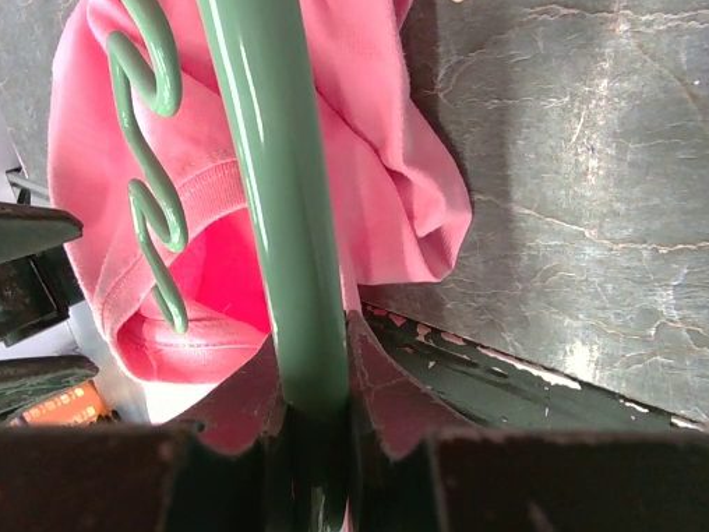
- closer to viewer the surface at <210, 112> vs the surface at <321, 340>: surface at <321, 340>
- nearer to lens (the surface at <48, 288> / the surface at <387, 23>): surface at <387, 23>
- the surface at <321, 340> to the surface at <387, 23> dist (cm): 13.7
